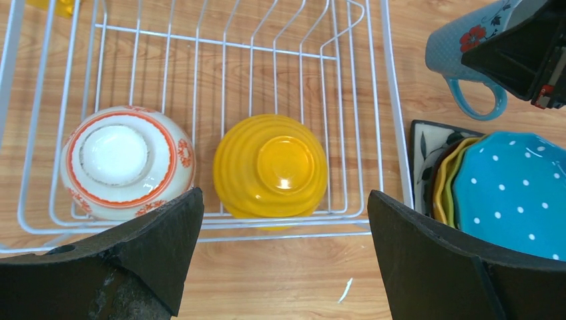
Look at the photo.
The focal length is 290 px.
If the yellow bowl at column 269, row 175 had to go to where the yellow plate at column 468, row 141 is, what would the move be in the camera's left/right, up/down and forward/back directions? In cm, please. Right: 25.1 centimetres / up: 3.9 centimetres / forward: 11.0 centimetres.
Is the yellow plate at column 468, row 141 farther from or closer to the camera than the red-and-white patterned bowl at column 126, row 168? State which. Farther.
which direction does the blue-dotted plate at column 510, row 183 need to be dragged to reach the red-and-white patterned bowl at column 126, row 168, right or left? Left.
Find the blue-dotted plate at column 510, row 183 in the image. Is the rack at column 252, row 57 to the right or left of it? Left.
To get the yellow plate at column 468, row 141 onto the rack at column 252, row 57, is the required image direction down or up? Up.
